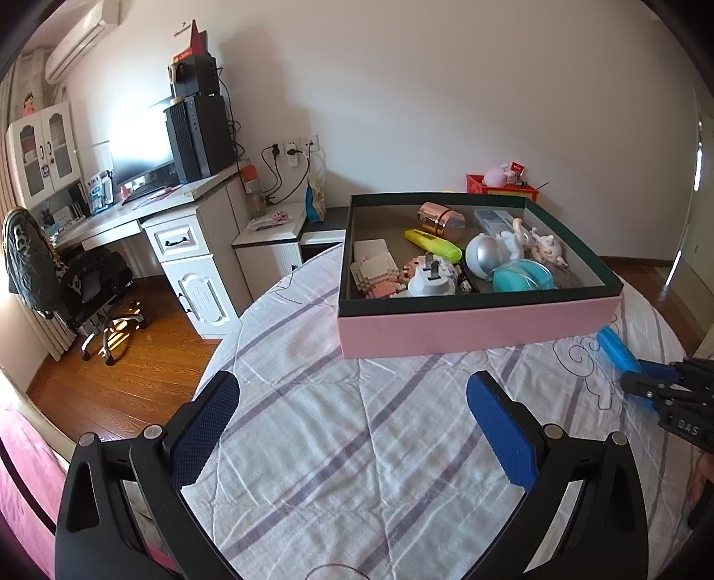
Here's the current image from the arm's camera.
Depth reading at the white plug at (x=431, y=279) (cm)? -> 20.3
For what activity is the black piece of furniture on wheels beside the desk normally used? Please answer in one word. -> Sitting
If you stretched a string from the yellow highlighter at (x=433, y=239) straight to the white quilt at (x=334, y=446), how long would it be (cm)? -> 25.0
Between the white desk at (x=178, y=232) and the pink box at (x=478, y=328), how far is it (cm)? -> 104.5
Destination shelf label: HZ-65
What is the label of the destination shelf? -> HZ-65
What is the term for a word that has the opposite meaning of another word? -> An antonym
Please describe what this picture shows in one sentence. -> The picture shows a room in which an open pink and dark green box of assorted small items rests on a striped white quilted cover, with black gripper jaws in the foreground and a desk with a monitor in the background.
